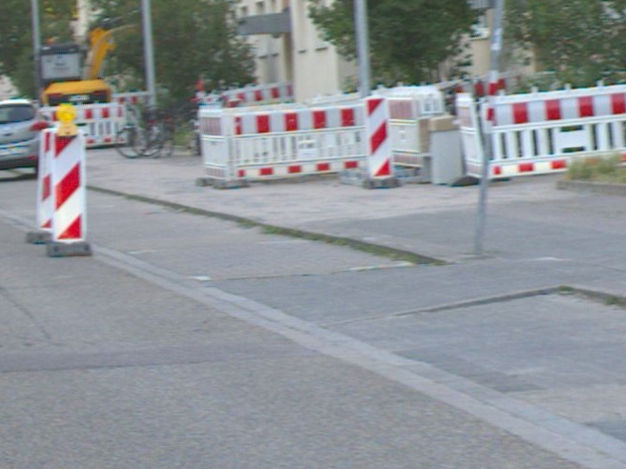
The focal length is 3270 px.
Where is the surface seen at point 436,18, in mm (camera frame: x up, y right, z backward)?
(3350, 1929, -50936)

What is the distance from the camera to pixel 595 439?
13.8m

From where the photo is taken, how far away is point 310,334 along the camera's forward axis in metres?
20.0

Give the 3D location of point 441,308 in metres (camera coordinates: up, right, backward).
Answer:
(-0.48, 0.83, -21.26)

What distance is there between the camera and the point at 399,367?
17.6 meters

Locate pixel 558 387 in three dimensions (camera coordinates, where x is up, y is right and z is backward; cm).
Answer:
(-74, 119, -1591)

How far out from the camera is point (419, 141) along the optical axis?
42.4 meters

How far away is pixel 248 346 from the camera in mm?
19318

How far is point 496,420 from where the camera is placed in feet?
48.0

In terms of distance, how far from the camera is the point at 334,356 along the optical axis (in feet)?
60.4

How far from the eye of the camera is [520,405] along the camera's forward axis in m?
15.3

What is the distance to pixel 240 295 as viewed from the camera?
24.4 m
